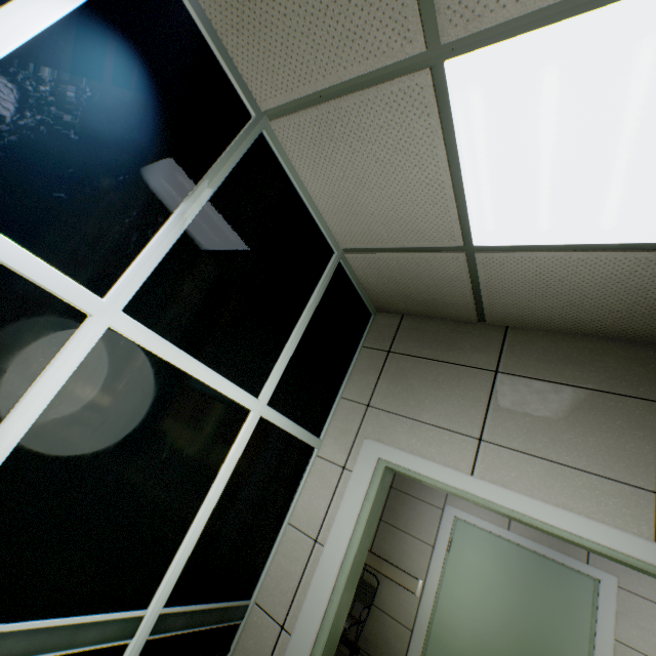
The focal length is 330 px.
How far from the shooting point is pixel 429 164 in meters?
1.58

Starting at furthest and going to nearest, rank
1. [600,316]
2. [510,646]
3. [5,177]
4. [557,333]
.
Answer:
[510,646] → [557,333] → [600,316] → [5,177]

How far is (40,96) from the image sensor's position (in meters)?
1.05

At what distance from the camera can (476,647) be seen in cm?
380

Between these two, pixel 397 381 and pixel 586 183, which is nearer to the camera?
pixel 586 183

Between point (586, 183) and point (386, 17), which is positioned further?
point (586, 183)

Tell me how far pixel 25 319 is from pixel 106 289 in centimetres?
26

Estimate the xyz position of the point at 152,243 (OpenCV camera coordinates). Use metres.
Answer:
(-0.72, -0.35, 1.35)

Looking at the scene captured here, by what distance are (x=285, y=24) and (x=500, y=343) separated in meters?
2.21

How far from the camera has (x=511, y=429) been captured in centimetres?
204

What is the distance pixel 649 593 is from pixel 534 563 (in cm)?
103

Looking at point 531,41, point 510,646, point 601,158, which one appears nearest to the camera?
point 531,41

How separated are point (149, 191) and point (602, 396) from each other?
2599mm

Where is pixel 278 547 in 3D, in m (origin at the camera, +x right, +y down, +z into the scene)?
(-0.34, 1.52, 2.27)

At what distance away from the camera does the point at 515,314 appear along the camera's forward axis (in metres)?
2.26

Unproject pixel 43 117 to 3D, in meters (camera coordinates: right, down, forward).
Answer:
(-0.92, -0.68, 1.06)

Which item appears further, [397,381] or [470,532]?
[470,532]

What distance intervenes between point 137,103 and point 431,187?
134cm

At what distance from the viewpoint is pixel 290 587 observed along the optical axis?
6.90 feet

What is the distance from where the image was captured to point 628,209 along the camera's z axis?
1.39 meters

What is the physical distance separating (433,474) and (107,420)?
71.4 inches

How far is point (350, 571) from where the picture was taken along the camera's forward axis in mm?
2012

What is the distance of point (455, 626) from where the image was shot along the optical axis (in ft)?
13.0
